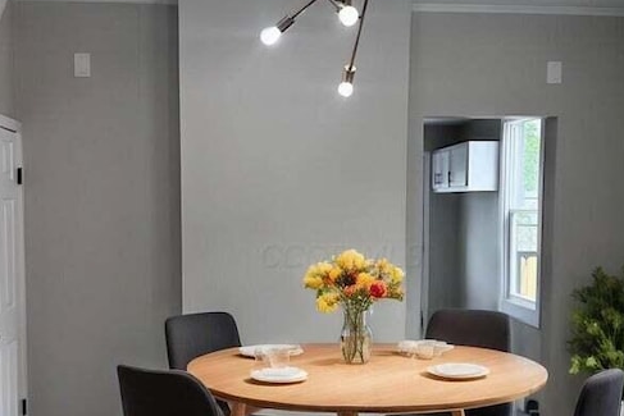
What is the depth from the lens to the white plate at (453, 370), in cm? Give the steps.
Edges: (425, 372), (489, 372)
Real size parallel to the image plane ≈ 22.6 cm
Apparent size = 489 - 425 = 64 px
Focal length ≈ 780 px
Depth = focal length * real size / apparent size = 780 * 22.6 / 64 = 275.4 cm
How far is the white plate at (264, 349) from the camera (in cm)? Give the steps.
Edges: (238, 353), (303, 350)
Real size parallel to the image plane ≈ 26.7 cm
Apparent size = sqrt((303 - 238)^2 + (353 - 350)^2) = 65 px
Depth = focal length * real size / apparent size = 780 * 26.7 / 65 = 320.4 cm
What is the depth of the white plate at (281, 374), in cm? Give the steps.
Edges: (249, 375), (307, 375)
Real size parallel to the image plane ≈ 19.8 cm
Apparent size = 307 - 249 = 58 px
Depth = focal length * real size / apparent size = 780 * 19.8 / 58 = 266.3 cm
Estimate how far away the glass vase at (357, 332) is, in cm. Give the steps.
Edges: (355, 308), (355, 364)
Real size parallel to the image plane ≈ 21.6 cm
Apparent size = 364 - 308 = 56 px
Depth = focal length * real size / apparent size = 780 * 21.6 / 56 = 300.9 cm
